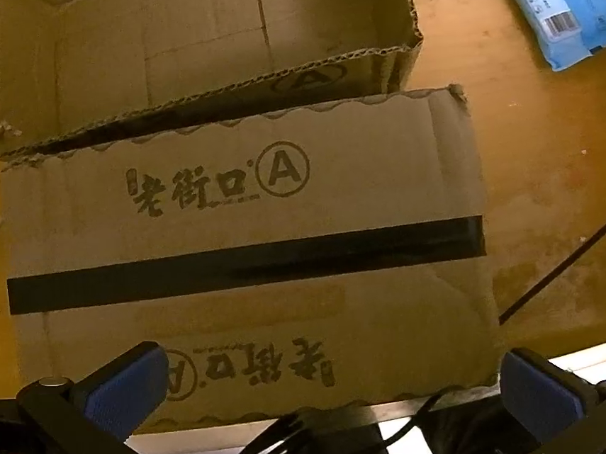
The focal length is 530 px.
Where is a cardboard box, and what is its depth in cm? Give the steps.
Location: (303, 257)
Edges: (230, 122), (269, 415)
Span in pixels = sqrt((269 - 230)^2 + (415 - 122)^2) = 296 px
Real span: about 12.6 cm
Depth = focal length * real span / span in pixels = 530 * 12.6 / 296 = 22.6 cm
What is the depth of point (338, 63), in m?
0.228
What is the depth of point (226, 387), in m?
0.214
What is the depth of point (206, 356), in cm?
21.5
